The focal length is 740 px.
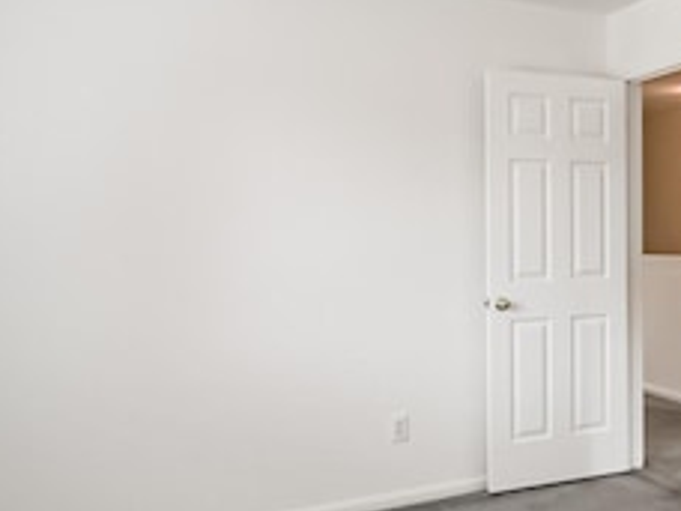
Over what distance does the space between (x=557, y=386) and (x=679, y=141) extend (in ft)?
11.8

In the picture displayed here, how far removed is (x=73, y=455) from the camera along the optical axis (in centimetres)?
326

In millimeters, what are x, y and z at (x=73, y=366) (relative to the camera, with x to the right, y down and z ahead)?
(-951, 411, 3240)

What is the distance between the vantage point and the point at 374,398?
11.6 ft

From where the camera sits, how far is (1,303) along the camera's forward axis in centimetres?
319

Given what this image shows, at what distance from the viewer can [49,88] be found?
3.19 meters

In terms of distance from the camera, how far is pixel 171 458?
3338 mm

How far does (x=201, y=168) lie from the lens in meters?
3.32

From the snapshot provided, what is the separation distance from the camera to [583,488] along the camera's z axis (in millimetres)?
3545

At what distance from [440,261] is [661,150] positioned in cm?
380

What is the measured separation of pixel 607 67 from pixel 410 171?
1.30 m

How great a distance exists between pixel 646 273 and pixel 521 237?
233cm

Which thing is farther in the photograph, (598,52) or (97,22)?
(598,52)

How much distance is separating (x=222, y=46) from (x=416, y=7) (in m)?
0.91

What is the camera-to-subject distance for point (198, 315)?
10.9 feet

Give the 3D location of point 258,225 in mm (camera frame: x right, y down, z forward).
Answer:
(-300, -137, 3387)

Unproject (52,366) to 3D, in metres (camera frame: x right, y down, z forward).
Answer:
(-1.02, 0.41, 3.22)

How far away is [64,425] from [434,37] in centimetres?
226

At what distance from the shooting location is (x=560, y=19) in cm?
374
